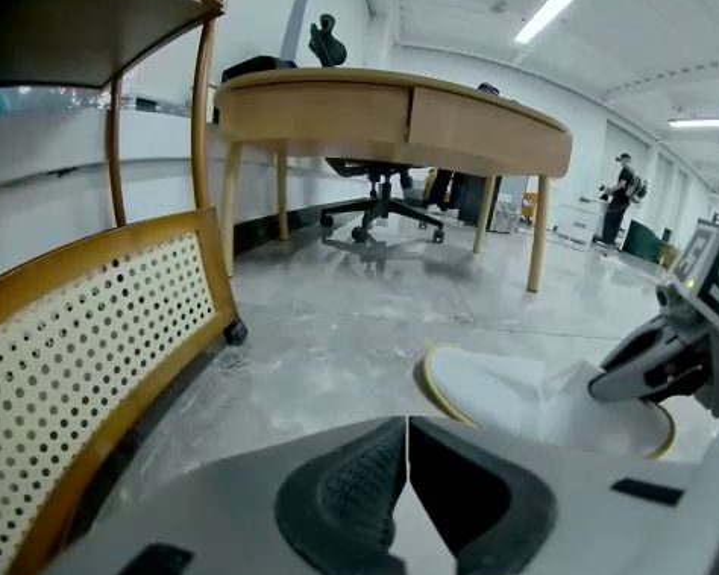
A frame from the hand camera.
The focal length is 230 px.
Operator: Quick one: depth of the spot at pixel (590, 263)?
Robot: 105cm
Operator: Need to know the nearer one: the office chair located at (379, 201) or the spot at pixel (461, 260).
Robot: The spot at pixel (461, 260)
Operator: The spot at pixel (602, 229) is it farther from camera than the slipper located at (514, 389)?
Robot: Yep
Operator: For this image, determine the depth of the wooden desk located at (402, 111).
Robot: 40cm
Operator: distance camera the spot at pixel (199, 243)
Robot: 25cm
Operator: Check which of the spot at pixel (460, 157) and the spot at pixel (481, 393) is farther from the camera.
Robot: The spot at pixel (460, 157)
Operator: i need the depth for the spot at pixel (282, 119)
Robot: 42cm
